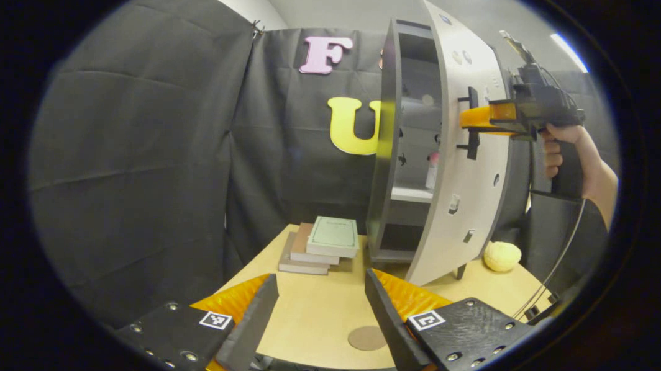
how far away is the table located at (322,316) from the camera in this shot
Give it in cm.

Around 41.5 cm.

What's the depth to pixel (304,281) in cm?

56.4 cm from the camera.

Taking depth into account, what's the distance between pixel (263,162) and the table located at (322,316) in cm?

Looks like 84.0 cm.

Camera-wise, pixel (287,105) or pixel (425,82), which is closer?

Pixel (425,82) is closest.

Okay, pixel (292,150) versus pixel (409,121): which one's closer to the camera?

Going with pixel (409,121).

